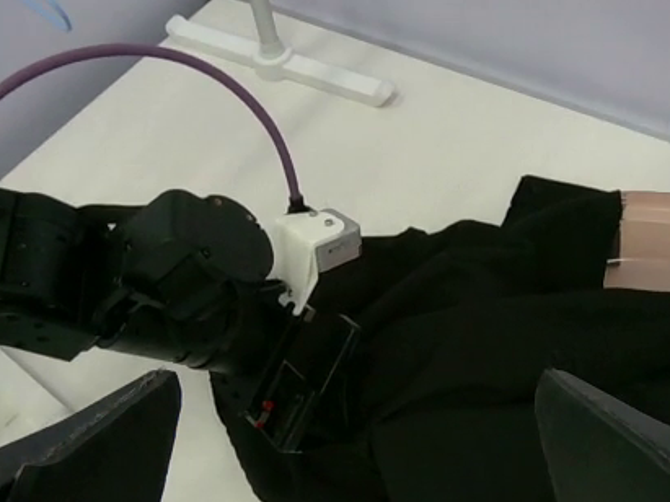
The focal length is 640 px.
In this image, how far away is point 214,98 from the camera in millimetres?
885

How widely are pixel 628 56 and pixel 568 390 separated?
2.329 feet

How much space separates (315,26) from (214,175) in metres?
0.305

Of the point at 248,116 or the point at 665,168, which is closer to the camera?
the point at 665,168

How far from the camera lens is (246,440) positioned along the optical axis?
0.575 meters

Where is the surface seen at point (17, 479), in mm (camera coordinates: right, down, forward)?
(-42, 31, 84)

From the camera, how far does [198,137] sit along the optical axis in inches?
33.24

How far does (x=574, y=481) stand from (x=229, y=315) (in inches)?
11.16

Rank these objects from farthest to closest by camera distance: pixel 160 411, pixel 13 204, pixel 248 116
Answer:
pixel 248 116 > pixel 13 204 > pixel 160 411

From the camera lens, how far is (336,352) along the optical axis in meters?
0.429

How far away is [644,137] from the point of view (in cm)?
75.1

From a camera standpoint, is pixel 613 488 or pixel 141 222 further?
pixel 141 222

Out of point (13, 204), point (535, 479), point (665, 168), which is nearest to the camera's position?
point (13, 204)

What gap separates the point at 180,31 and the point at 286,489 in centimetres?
69.8

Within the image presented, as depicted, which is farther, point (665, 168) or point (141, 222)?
point (665, 168)

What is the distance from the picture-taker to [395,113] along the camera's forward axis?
2.705 ft

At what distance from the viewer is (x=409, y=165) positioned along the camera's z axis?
76.8 centimetres

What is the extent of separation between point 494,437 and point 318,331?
0.148 m

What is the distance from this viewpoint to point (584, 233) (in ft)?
1.838

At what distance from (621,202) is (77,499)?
550 millimetres

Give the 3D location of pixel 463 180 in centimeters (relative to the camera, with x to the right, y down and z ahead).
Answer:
(15.0, -8.1, 74.4)

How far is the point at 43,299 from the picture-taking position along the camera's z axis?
33.3cm

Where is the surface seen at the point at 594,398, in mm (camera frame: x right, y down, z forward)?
(49, 28, 117)
